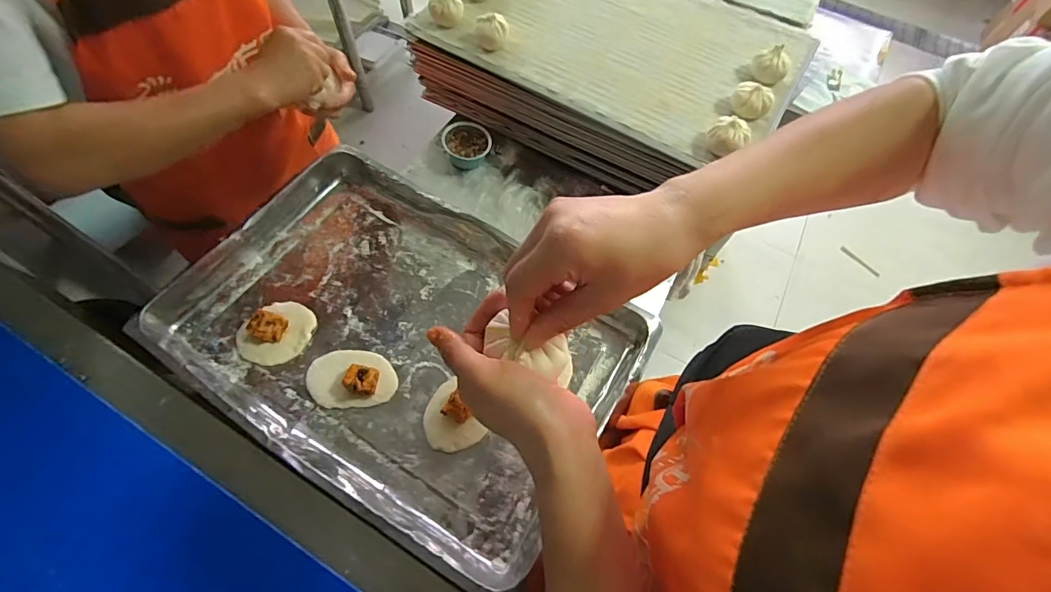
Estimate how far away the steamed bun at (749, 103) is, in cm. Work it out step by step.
Edges: (729, 98), (774, 98)
Actual span ≈ 6.8 cm
Apparent span = 774 - 729 = 45 px
Focal length ≈ 450 px
Distance = focal length * actual span / apparent span = 450 * 6.8 / 45 = 68.0 cm
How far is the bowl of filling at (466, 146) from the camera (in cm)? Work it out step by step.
Edges: (440, 144), (492, 144)
Actual span ≈ 9.0 cm
Apparent span = 492 - 440 = 52 px
Distance = focal length * actual span / apparent span = 450 * 9.0 / 52 = 77.9 cm
